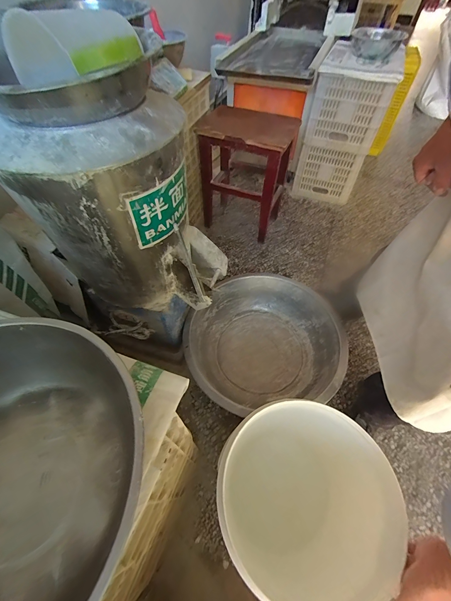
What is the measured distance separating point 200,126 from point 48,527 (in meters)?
1.249

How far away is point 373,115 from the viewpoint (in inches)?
46.27

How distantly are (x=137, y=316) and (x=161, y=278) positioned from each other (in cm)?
17.3

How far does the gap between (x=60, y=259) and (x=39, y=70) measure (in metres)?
0.406

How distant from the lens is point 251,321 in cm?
107.5

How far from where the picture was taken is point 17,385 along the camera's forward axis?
31.3 centimetres

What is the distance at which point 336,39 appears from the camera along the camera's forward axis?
1368mm

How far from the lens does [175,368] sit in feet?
3.103

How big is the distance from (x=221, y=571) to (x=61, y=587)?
0.615 m

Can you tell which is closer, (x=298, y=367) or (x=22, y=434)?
(x=22, y=434)

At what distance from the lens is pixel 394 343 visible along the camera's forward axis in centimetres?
63.7

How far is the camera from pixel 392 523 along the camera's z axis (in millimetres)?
453

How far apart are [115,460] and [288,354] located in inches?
31.28

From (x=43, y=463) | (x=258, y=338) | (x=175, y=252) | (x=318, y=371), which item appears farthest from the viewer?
(x=258, y=338)

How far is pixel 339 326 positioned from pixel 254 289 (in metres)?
0.355

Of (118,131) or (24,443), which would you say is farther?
(118,131)

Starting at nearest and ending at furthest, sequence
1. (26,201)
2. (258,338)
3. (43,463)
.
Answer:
(43,463) < (26,201) < (258,338)

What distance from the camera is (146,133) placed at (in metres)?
0.412

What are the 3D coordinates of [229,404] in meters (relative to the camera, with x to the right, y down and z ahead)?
(0.013, 0.304, 0.766)

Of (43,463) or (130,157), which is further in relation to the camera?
(130,157)

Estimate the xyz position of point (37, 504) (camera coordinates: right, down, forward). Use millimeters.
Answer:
(-191, 207, 266)

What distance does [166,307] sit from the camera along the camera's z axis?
0.722m

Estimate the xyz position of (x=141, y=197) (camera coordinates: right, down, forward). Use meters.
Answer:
(-0.145, -0.178, 0.452)
